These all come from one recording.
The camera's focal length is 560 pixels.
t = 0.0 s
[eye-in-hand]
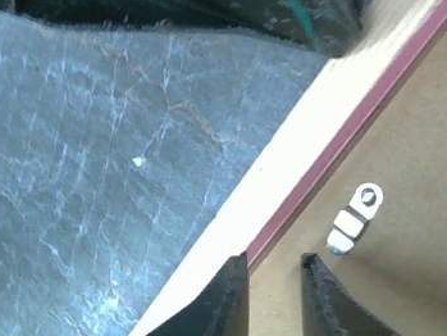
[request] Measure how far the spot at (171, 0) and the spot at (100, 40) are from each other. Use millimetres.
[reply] approximately 109mm
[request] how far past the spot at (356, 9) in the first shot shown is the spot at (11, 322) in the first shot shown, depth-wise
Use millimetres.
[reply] approximately 133mm
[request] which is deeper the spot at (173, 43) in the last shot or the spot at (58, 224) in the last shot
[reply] the spot at (58, 224) in the last shot
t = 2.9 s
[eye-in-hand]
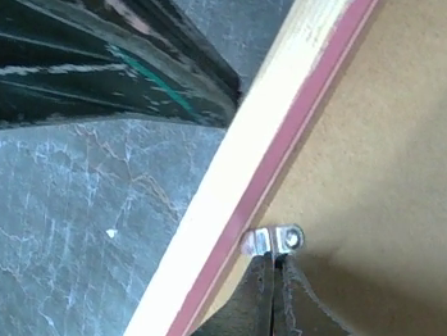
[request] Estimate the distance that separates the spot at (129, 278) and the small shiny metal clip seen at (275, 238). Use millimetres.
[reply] approximately 87mm
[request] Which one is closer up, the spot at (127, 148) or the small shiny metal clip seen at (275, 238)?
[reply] the small shiny metal clip seen at (275, 238)
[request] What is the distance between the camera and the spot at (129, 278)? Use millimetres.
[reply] approximately 220mm
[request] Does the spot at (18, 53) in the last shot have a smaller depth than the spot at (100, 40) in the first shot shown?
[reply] yes
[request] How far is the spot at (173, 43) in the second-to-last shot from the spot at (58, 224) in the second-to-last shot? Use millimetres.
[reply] approximately 97mm
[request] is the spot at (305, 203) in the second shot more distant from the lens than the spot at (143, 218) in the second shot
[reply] no
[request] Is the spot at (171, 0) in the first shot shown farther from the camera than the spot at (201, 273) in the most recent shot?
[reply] no
